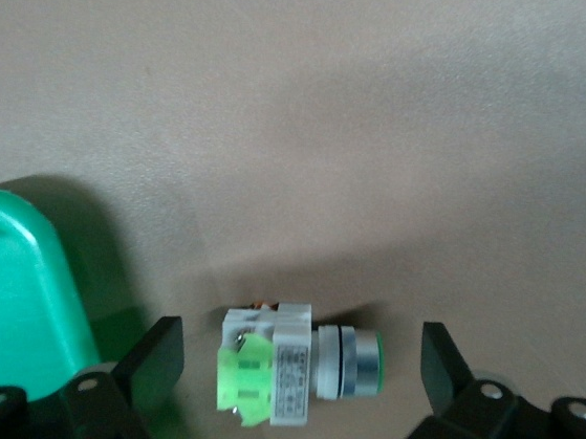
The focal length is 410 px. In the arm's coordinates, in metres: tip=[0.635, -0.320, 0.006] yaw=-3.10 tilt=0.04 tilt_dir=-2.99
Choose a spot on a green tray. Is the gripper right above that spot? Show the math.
Green tray: at (42, 344)
Spot straight below the gripper: (302, 345)
Gap right in the image ≈ -0.110 m
Gap up in the image ≈ 0.000 m
Image right, in the arm's axes = (cos(yaw), sin(yaw)) = (cos(-3.10), sin(-3.10)) = (-0.999, -0.042)
Image up, in the arm's axes = (-sin(yaw), cos(yaw)) = (0.042, -0.999)
Move = gap right · image right + gap up · image up = -0.110 · (-0.999, -0.042) + 0.000 · (0.042, -0.999) = (0.110, 0.005) m
Target = tip + move = (0.635, -0.320) + (0.110, 0.005) = (0.745, -0.315) m
Length of the move = √(0.110² + 0.005²) = 0.110 m
Lined up (within 0.02 m)? 0.110 ≥ 0.02, so no
